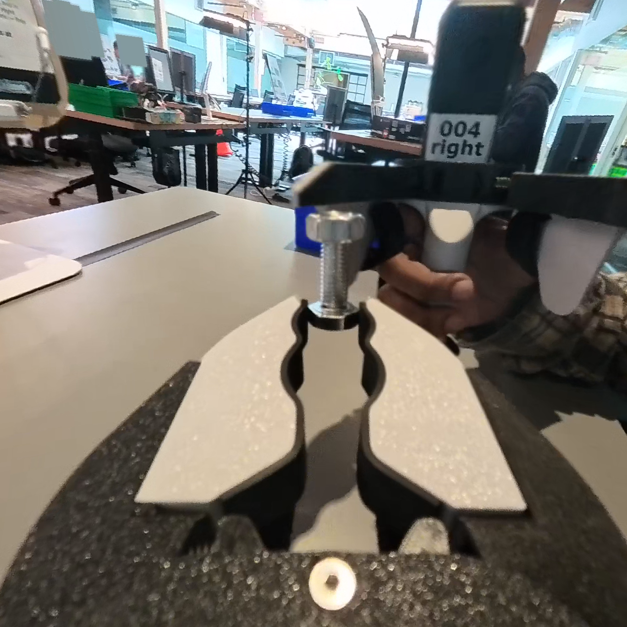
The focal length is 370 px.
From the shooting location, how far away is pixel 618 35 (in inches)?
189.58

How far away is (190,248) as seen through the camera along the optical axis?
54.6cm

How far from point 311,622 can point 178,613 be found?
0.055 ft

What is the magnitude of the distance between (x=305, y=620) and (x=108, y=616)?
0.96 inches

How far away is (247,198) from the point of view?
12.797 feet

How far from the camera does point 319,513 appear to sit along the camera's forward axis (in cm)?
20.8

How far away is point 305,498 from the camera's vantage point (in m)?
0.215

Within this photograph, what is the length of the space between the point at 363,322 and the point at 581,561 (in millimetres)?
80

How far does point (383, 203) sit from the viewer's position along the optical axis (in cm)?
19.5

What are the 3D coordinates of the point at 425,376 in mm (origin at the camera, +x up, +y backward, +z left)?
(-16, -89, -28)

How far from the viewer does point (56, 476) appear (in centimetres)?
21.4

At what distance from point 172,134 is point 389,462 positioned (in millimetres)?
2739

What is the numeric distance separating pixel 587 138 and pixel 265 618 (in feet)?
6.433

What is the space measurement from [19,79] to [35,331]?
0.243 metres

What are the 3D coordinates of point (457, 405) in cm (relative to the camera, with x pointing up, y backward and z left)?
(-2.1, -8.0, -3.3)

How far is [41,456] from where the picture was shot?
0.225 meters

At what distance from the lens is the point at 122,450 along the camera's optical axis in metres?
0.072

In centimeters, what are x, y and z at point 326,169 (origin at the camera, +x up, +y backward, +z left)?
(5.4, -14.1, -0.6)

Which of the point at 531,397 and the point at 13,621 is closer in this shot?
the point at 13,621

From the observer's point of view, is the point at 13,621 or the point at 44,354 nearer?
the point at 13,621
